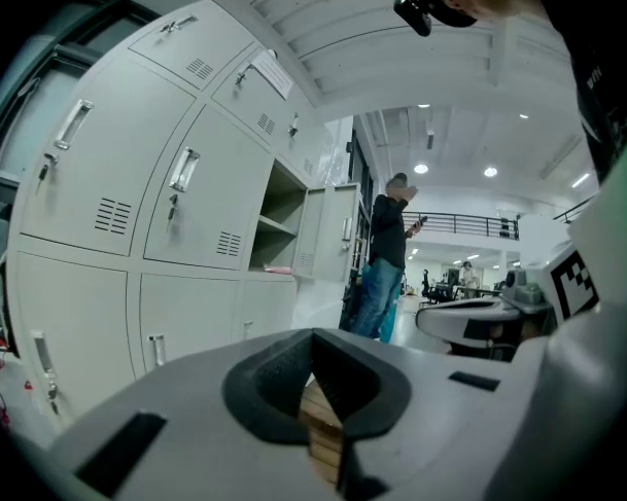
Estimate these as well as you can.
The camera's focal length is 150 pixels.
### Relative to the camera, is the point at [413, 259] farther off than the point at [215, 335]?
Yes.

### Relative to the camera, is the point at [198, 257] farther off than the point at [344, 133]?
No.

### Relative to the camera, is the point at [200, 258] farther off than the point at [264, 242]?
No.

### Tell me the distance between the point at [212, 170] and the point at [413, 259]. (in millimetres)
5788 millimeters.

